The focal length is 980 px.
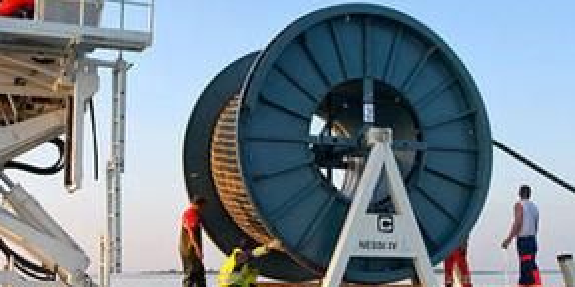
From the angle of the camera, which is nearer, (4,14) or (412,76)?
(4,14)

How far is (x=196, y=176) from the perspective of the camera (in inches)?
591

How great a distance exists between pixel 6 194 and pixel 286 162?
3902 mm

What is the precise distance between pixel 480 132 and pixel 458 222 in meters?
1.49

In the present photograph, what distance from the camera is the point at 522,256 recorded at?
15.0m

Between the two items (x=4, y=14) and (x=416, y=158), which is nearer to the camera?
(x=4, y=14)

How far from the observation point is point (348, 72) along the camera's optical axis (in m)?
14.8

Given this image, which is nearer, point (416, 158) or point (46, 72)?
point (46, 72)

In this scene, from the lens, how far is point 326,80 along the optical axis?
1461cm

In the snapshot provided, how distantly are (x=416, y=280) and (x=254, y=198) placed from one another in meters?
2.76

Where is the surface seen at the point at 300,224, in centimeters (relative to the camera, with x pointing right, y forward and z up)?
(19, 1415, -118)

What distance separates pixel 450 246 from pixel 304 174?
277 cm

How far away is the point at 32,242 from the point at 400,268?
5.31 m

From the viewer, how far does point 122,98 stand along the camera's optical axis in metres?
12.4

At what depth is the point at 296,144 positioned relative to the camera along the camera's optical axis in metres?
14.3

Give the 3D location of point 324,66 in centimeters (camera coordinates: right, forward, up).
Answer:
(55, 1462, 115)

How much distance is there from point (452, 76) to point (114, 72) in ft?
18.9

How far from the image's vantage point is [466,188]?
15483 mm

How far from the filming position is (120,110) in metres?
12.4

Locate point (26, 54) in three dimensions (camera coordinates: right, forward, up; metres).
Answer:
(-3.32, 12.52, 1.13)

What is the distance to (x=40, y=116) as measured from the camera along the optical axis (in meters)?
13.4
